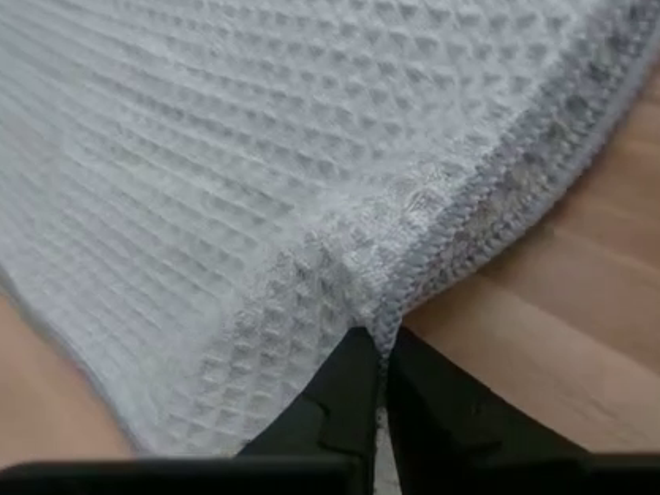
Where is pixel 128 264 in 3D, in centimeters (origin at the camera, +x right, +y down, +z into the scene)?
(-6.9, 0.6, 17.5)

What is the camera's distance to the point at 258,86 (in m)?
0.147

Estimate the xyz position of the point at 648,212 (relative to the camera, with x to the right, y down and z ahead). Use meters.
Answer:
(0.059, -0.006, 0.095)

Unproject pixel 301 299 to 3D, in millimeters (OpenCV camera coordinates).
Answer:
(-7, 13, 127)

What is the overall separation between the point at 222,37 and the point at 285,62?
0.029m

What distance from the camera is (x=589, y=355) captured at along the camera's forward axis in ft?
0.325

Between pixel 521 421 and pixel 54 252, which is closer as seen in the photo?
pixel 521 421

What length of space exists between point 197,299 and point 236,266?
0.062 ft

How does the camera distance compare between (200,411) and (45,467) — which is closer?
(45,467)

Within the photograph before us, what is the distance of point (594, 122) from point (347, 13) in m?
0.066

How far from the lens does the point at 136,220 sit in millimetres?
175

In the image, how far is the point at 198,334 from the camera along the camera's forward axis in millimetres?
150

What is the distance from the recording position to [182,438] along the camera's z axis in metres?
0.148

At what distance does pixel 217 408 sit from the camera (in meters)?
0.142

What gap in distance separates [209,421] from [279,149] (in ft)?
0.256

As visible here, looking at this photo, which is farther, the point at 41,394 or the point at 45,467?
the point at 41,394

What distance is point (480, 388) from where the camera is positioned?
75 millimetres

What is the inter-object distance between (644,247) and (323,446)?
0.073 metres

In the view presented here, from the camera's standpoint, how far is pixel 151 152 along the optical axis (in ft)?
0.572

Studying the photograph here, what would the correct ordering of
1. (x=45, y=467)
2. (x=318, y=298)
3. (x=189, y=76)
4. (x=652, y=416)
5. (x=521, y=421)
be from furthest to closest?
(x=189, y=76) > (x=318, y=298) > (x=652, y=416) > (x=521, y=421) > (x=45, y=467)

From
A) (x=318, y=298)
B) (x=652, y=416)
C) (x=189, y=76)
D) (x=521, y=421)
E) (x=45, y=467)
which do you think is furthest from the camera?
(x=189, y=76)

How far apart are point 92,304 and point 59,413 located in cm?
5.3

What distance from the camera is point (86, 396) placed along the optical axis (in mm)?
191
